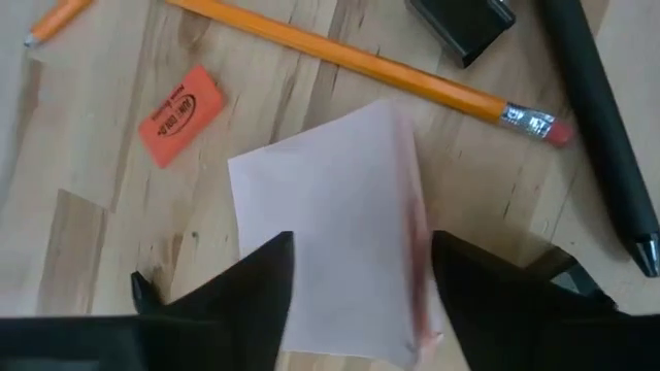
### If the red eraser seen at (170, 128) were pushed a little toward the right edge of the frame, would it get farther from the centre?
no

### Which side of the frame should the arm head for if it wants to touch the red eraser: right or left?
left

